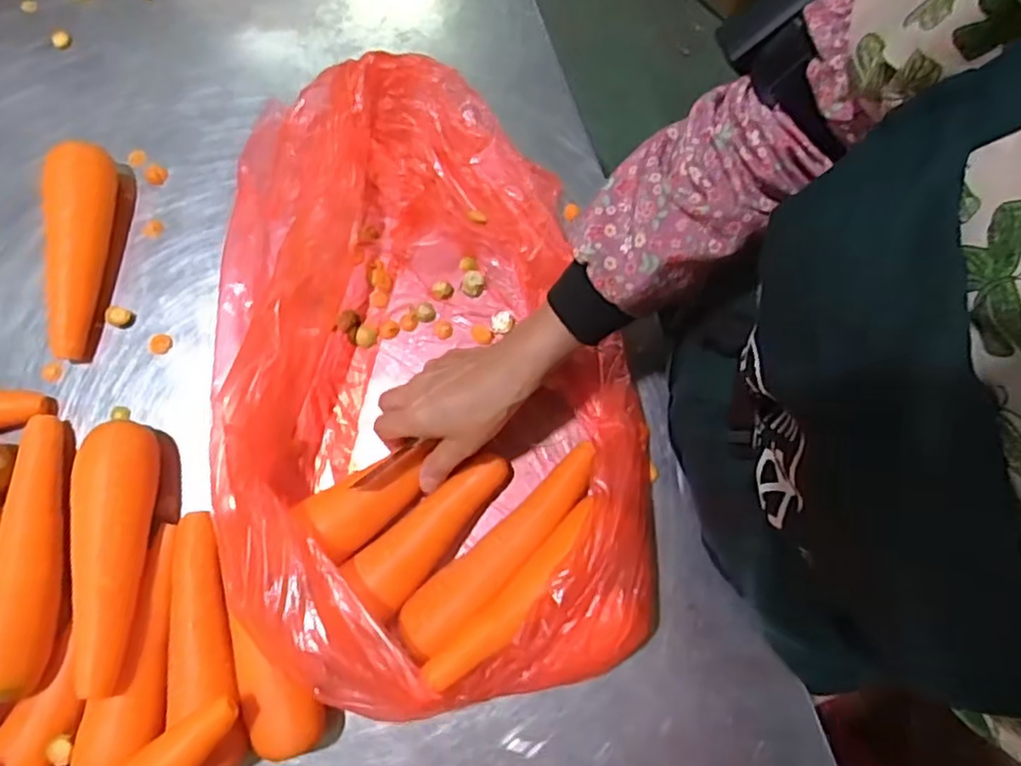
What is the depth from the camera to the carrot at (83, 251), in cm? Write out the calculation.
Edges: (79, 141), (79, 362)
True size parallel to the image plane: about 18.6 cm
Size in pixels = 362 - 141 = 221 px
Focal length: about 660 px
Depth = focal length * true size / size in pixels = 660 * 18.6 / 221 = 55.5 cm
